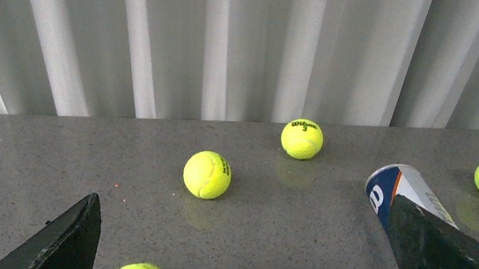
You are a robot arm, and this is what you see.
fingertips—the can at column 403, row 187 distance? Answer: Straight-line range from the fingertips to the can at column 403, row 187: 33.8 centimetres.
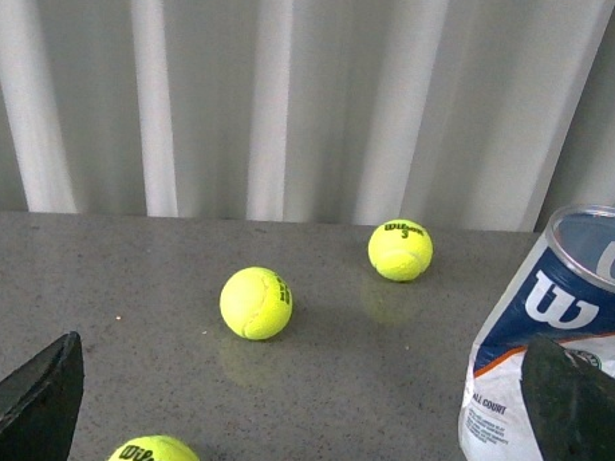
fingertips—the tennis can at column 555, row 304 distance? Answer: Straight-line range from the fingertips to the tennis can at column 555, row 304: 24.5 centimetres.
